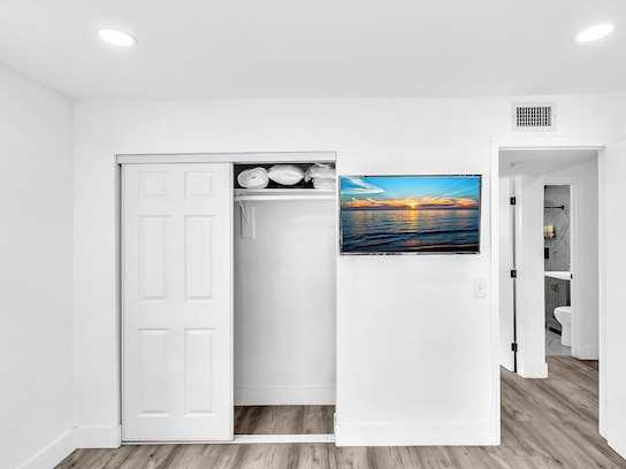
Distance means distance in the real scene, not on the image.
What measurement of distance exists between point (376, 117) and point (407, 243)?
90 cm

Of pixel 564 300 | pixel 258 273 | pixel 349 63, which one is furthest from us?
pixel 564 300

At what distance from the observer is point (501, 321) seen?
13.7 ft

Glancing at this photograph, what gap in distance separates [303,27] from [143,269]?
77.9 inches

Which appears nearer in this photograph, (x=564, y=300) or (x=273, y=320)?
(x=273, y=320)

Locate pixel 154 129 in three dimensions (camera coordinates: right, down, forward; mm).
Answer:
(-1119, -747, 2789)

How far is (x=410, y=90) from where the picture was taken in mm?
2576

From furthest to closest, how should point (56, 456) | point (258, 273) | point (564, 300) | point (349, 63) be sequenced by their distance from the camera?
point (564, 300)
point (258, 273)
point (56, 456)
point (349, 63)

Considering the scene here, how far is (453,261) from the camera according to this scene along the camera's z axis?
8.90ft

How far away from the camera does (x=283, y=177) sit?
3.06 m

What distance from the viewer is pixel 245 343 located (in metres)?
3.48

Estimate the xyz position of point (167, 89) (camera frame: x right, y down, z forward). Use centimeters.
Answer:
(-95, -95, 256)

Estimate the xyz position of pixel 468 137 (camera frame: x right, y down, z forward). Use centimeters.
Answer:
(109, -68, 270)

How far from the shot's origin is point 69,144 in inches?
109

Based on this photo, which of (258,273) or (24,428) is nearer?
(24,428)

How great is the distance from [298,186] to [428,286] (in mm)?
1266

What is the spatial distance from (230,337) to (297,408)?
1.06 meters

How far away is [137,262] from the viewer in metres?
2.84

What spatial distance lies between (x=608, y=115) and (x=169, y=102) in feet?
10.1

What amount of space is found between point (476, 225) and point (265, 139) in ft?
5.20

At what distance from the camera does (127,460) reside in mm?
2638

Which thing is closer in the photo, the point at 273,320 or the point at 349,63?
the point at 349,63

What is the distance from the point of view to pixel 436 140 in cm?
271
